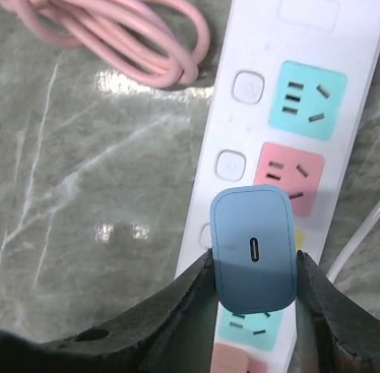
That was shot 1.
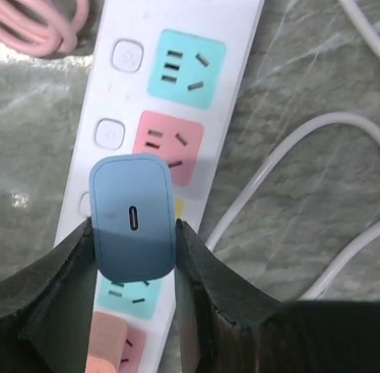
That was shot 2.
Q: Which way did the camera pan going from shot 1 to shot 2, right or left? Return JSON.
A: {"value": "right"}
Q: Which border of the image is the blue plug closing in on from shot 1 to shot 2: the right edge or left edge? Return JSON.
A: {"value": "left edge"}
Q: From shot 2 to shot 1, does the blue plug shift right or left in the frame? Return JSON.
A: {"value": "right"}
